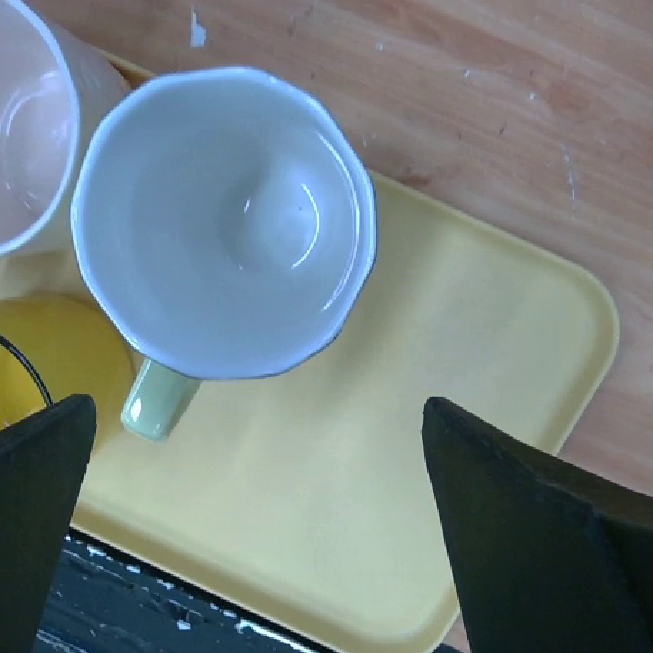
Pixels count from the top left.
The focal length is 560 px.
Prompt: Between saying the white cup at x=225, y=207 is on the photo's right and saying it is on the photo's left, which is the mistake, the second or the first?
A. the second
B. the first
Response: B. the first

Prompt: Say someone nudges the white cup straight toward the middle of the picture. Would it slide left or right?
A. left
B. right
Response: B. right

